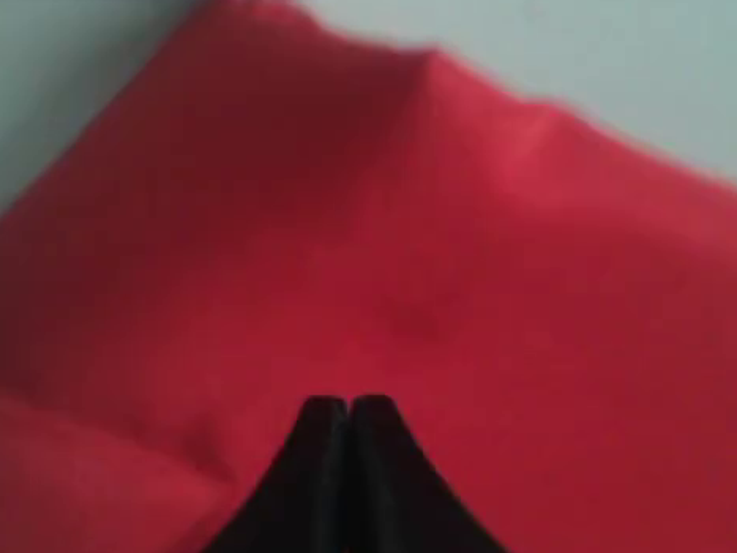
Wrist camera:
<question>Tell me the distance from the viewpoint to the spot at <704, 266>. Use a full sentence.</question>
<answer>From the viewpoint of this photo, the spot at <704, 266> is 0.204 meters away.</answer>
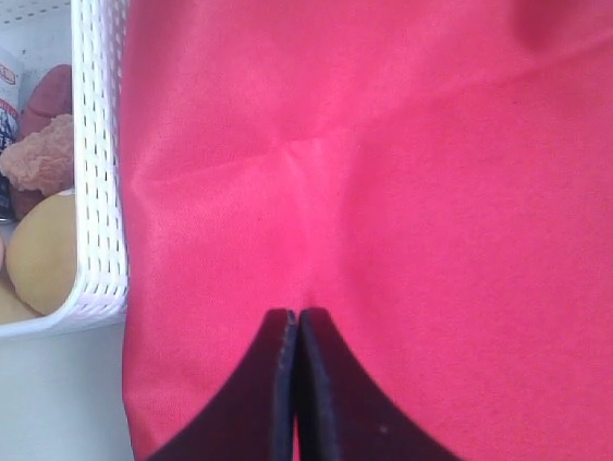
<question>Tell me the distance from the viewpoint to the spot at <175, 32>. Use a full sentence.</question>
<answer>From the viewpoint of this photo, the spot at <175, 32> is 0.219 meters away.</answer>
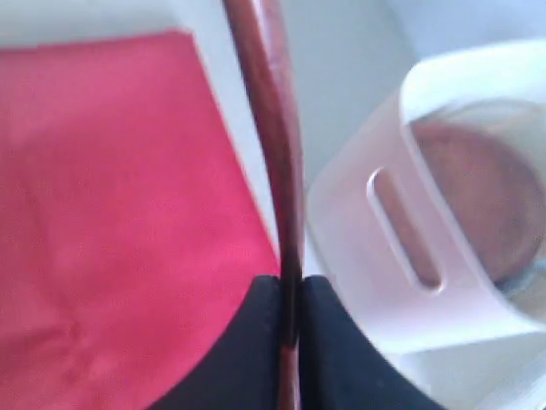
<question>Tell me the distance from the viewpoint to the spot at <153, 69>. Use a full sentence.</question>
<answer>From the viewpoint of this photo, the spot at <153, 69> is 0.388 meters away.</answer>
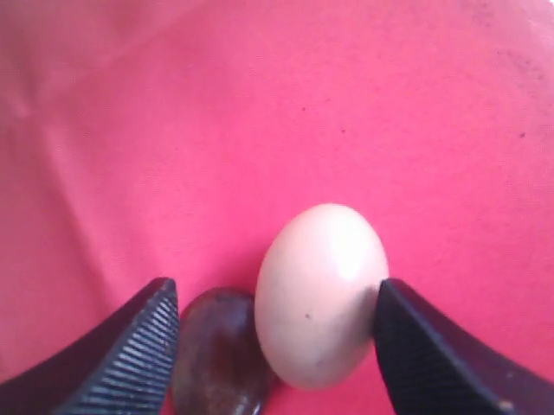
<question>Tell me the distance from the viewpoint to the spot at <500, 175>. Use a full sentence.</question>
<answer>From the viewpoint of this photo, the spot at <500, 175> is 0.151 meters away.</answer>
